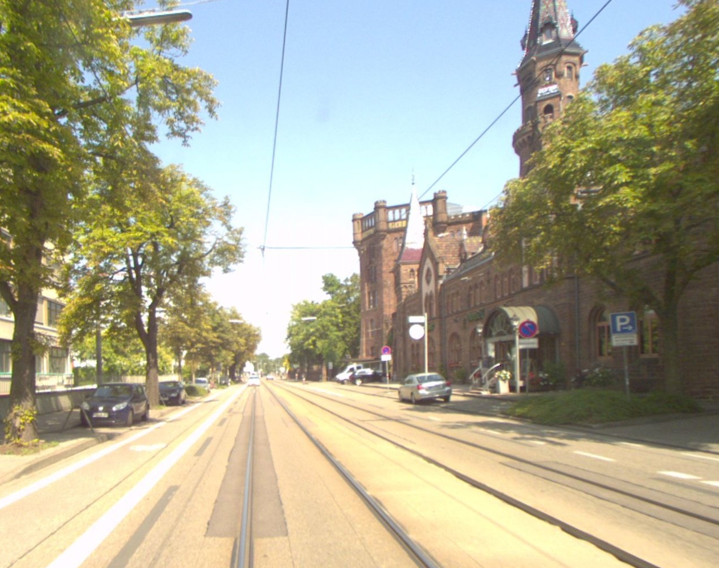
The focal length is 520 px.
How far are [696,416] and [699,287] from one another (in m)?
5.82

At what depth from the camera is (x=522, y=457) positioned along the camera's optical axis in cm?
1006

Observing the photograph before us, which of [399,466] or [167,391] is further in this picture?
[167,391]

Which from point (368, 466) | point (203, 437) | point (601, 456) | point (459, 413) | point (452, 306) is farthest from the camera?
point (452, 306)

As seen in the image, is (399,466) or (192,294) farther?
(192,294)

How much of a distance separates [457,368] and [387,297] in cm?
3055

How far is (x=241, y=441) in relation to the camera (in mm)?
12079

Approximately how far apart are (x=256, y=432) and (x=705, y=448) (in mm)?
10001

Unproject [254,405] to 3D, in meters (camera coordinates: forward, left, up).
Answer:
(26.06, 5.55, -6.20)

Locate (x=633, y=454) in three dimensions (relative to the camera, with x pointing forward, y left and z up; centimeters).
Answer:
(1091, -510, -335)

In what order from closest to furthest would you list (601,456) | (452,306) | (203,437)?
(601,456) < (203,437) < (452,306)

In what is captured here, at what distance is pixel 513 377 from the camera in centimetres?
2687

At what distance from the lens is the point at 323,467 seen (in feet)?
28.9

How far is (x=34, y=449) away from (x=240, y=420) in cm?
863

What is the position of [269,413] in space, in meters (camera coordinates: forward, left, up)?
(20.32, 3.72, -5.18)

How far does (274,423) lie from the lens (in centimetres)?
1662

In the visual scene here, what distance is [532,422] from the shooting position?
55.3 ft

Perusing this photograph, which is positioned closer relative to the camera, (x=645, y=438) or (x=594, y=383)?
(x=645, y=438)

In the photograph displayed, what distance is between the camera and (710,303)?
20.8 meters

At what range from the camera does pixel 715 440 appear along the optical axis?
1275cm

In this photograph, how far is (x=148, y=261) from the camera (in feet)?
73.6

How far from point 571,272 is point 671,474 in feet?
46.1

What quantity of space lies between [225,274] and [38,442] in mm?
16762
